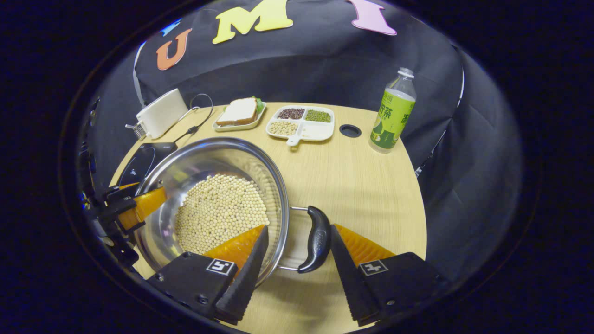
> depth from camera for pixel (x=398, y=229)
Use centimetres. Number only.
18.1
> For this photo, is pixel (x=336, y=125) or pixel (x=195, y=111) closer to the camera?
pixel (x=336, y=125)
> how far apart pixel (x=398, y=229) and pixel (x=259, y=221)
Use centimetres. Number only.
21.8
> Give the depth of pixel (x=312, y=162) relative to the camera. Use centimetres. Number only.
28.5
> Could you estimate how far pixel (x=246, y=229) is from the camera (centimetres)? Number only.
19.1
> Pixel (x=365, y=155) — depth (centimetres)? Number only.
29.0
